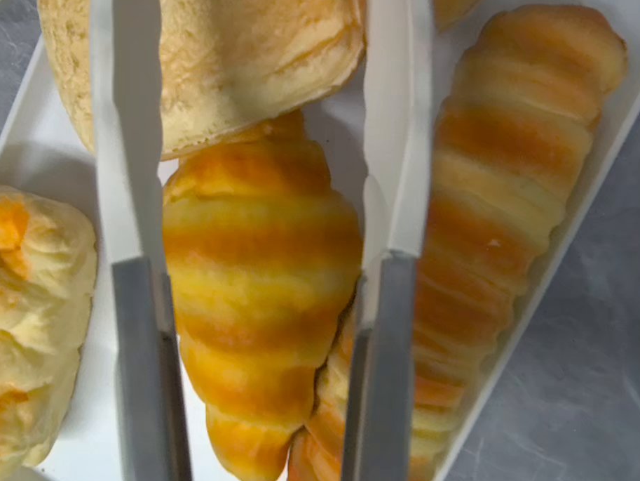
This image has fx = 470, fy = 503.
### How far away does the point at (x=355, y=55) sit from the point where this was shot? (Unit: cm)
13.6 cm.

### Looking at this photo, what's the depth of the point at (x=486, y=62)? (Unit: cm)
16.9 cm.

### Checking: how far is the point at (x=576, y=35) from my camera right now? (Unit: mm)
167 mm.

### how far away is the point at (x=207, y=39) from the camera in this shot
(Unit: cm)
14.0 cm.

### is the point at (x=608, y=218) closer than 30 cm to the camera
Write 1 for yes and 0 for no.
1

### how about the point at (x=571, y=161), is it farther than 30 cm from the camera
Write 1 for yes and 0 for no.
0

